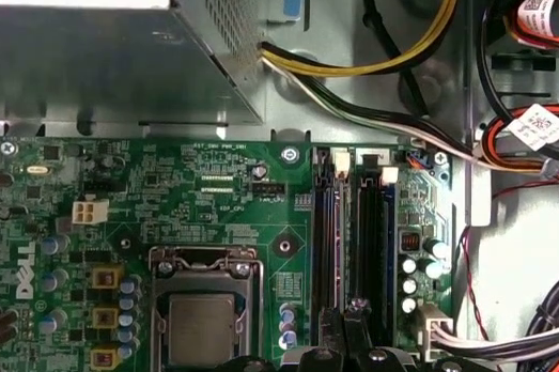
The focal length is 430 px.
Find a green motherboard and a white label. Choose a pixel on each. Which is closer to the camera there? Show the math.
Green motherboard: pixel (142, 263), depth ≈ 19.9 cm
White label: pixel (534, 10), depth ≈ 15.1 cm
Depths: 15.1 < 19.9
Closer: white label
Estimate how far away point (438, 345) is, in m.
0.176
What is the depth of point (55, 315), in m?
0.195
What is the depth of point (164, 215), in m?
0.200
